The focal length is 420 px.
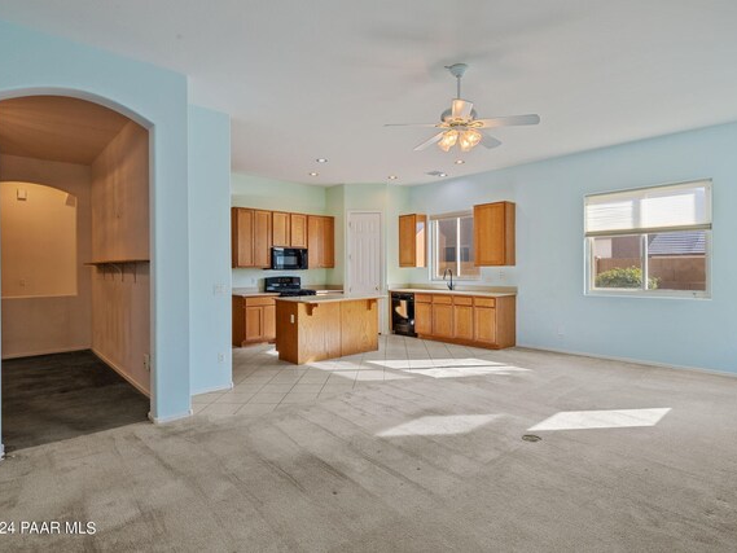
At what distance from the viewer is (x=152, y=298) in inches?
141

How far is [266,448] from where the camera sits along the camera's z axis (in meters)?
3.04

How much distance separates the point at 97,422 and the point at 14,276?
460 centimetres

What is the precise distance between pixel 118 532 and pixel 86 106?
385 centimetres

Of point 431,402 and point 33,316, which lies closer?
point 431,402

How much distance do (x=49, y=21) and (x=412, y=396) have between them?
13.7 feet

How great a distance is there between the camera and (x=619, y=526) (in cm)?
207

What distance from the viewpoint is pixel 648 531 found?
202cm

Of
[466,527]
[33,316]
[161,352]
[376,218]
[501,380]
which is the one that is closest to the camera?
[466,527]

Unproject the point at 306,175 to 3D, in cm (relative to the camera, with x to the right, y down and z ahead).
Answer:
(-111, -182, 755)

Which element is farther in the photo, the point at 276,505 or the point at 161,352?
the point at 161,352

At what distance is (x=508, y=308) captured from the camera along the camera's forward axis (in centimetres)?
677

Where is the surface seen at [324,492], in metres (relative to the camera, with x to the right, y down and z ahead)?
(-0.25, 1.26, 2.43)

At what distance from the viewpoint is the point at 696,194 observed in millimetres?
5092

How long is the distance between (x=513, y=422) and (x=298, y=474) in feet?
6.09

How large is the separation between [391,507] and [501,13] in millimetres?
3113

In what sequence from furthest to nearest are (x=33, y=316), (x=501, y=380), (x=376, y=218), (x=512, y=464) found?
(x=376, y=218) → (x=33, y=316) → (x=501, y=380) → (x=512, y=464)

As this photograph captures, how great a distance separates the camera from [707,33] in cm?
289

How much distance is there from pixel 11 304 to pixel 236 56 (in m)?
5.42

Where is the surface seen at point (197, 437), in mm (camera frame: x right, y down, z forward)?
(-1316, 1242, 3262)

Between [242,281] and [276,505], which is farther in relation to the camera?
[242,281]

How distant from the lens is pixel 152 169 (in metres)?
3.55

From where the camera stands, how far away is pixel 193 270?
431 centimetres
